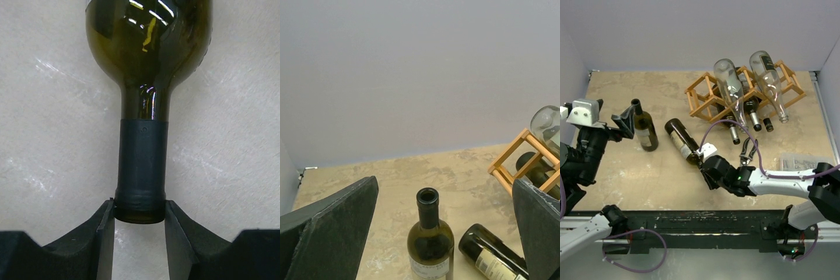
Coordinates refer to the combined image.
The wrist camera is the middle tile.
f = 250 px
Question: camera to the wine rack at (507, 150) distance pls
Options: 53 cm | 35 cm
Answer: 53 cm

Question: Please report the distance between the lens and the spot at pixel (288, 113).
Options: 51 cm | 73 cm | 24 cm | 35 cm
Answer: 73 cm

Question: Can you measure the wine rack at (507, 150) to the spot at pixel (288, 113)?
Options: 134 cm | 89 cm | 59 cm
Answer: 59 cm

